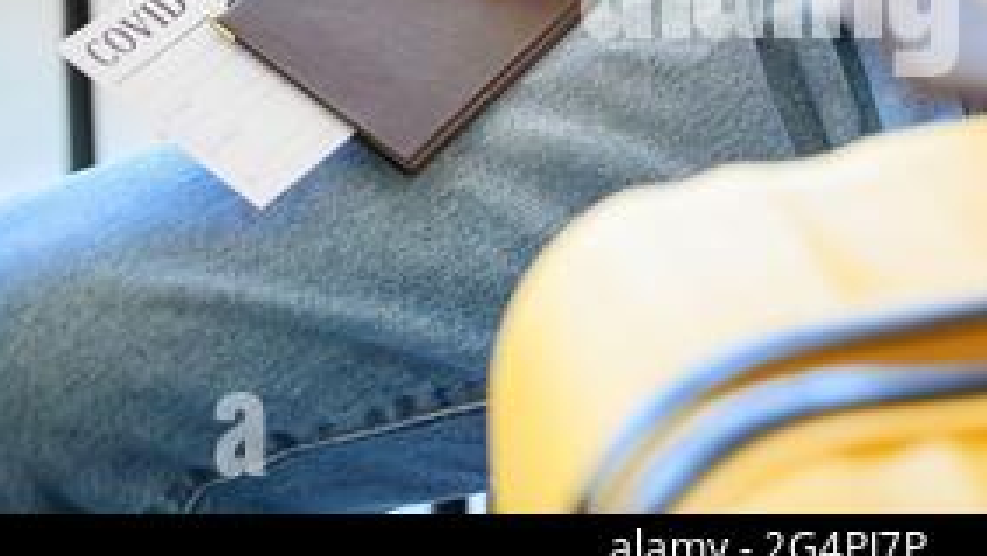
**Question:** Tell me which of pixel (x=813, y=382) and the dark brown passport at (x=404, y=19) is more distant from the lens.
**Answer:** The dark brown passport at (x=404, y=19) is further away.

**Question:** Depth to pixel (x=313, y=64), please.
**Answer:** Roughly 110.9 centimetres.

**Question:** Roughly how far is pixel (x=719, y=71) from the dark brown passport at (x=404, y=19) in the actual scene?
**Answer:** About 12.2 centimetres.

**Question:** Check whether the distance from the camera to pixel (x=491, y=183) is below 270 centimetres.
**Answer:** Yes

